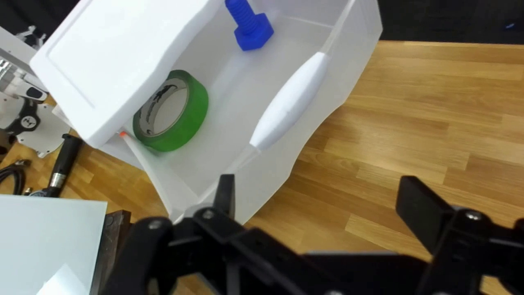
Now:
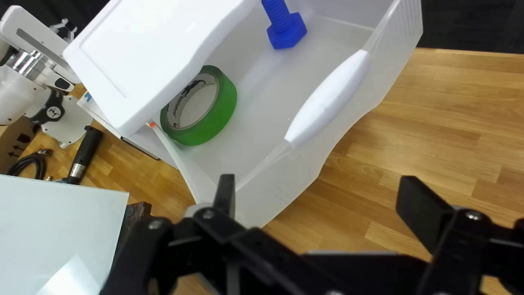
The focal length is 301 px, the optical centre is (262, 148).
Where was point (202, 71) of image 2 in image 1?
[170, 77]
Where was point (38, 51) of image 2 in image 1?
[6, 60]
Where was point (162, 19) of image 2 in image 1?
[128, 25]
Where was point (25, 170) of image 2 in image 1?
[4, 182]
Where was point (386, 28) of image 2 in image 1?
[343, 29]
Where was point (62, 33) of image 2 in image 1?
[30, 41]
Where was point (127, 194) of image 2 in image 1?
[105, 203]
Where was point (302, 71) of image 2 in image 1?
[271, 72]
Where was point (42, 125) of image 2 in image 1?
[18, 136]
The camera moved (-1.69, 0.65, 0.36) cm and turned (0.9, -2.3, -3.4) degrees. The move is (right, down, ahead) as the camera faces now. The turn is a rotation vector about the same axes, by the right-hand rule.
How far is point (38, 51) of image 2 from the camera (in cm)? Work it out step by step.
Match in image 1: (6, 60)
Lens distortion: small
Corrected for the turn = (6, 60) rotated by (-0.9, 2.3, 3.4) degrees = (33, 54)
Parallax in x = 33 - 38 = -5 px, too small to triangulate
Depth by eye: about 71.3 cm
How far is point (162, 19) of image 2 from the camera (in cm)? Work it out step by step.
Match in image 1: (128, 25)
Lens distortion: small
Corrected for the turn = (128, 25) rotated by (-0.9, 2.3, 3.4) degrees = (150, 25)
Parallax in x = 150 - 162 = -12 px
Pixels from centre = 150 - 262 = -112 px
Depth = (focal length * move right - pixels from centre * move ahead) / parallax = (301 * (-1.69) - (-112) * 0.36) / (-12) = (-508.69 - (-40.32)) / (-12) = -468.37 / (-12) = 39.0 cm
